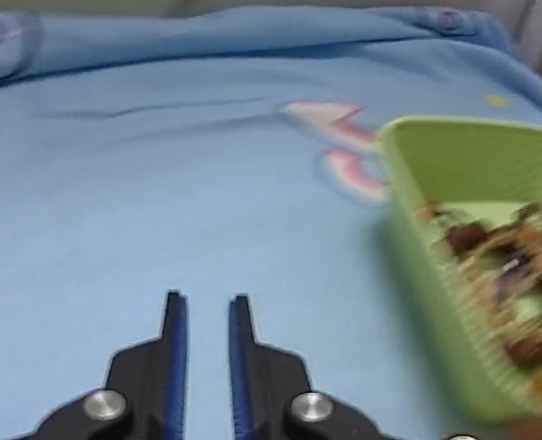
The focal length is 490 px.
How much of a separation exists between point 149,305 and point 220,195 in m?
0.081

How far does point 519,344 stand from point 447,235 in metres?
0.071

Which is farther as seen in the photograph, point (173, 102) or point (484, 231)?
point (173, 102)

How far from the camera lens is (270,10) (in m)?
0.362

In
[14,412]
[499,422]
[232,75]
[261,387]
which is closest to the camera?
[261,387]

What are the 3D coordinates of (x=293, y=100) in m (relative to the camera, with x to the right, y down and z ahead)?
(0.017, -0.084, 0.340)

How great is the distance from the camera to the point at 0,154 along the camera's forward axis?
0.254 m

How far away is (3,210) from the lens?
22.9 cm

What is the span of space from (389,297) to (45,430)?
0.198m

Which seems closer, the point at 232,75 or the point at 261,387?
the point at 261,387

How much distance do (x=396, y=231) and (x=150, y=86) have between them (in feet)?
0.608

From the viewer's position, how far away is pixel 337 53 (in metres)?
0.399

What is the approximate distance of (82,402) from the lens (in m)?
0.075

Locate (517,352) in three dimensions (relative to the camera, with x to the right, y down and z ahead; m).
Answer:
(0.119, 0.063, 0.209)

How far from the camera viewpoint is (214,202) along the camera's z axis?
0.264m

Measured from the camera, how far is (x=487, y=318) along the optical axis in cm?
22.3

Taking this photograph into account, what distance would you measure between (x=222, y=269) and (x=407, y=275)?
0.312ft

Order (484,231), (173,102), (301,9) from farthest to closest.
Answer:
(301,9)
(173,102)
(484,231)

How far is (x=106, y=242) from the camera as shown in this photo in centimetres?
23.0

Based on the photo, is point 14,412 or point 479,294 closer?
point 14,412

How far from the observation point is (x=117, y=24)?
0.305 m

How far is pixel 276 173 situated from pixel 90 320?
140 millimetres

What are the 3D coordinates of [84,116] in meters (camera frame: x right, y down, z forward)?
(-0.116, -0.065, 0.290)
